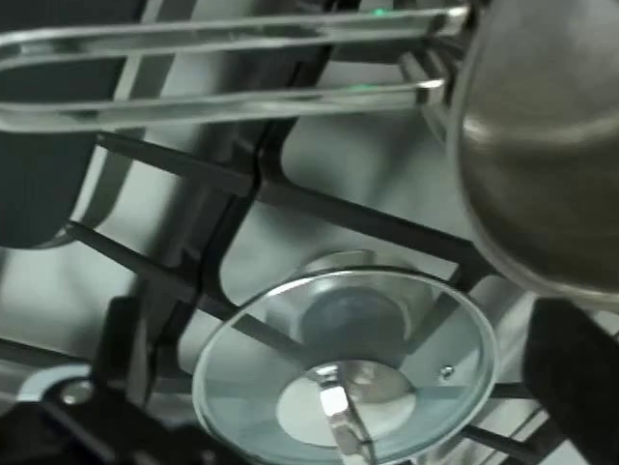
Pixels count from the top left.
what is distance of the stove grate near (365, 217) to the camera
Round it. Depth: 36 cm.
what is distance of the lid near (345, 371) to the camera
Round it. Depth: 41 cm.
what is distance of the point at (34, 48) to the camera
Round it. Depth: 17 cm.
what is distance of the point at (506, 215) to the camera
Round it. Depth: 27 cm.
what is distance of the point at (496, 396) to the camera
Round it. Depth: 46 cm.
